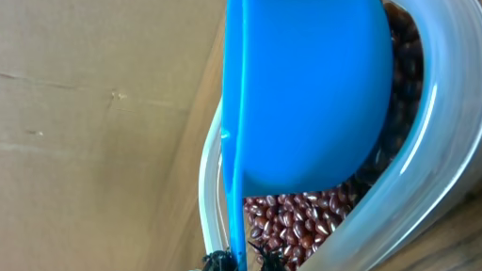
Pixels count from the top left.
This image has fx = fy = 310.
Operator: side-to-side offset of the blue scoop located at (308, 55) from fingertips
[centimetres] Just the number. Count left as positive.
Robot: -1.5
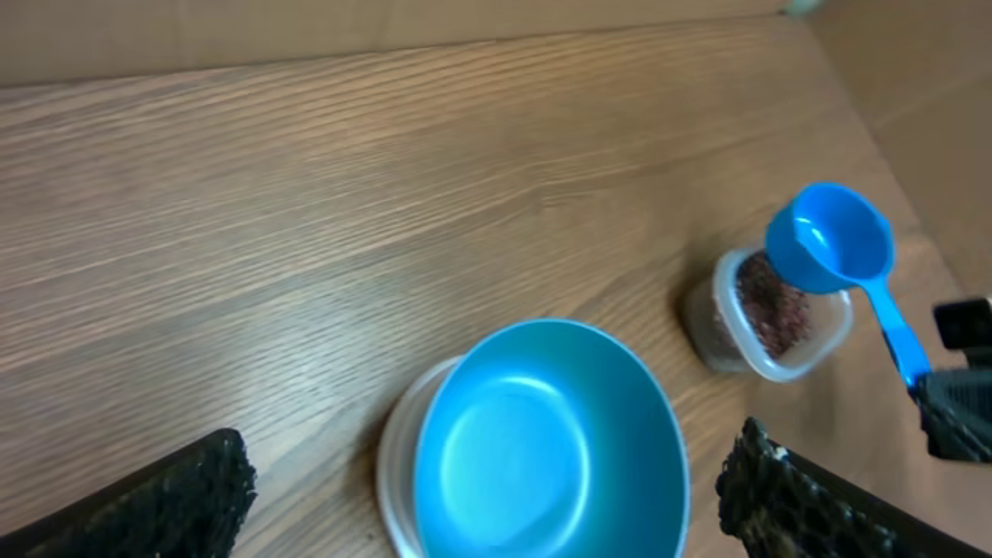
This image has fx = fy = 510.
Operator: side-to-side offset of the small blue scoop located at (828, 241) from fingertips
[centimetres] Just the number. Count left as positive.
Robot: -28.6
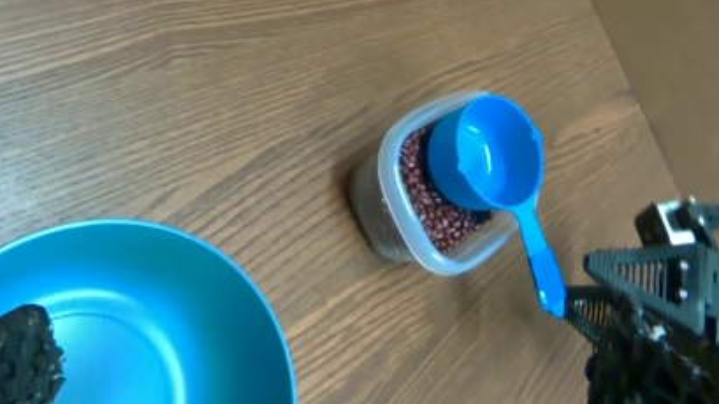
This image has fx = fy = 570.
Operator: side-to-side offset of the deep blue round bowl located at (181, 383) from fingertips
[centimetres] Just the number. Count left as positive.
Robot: 8.1
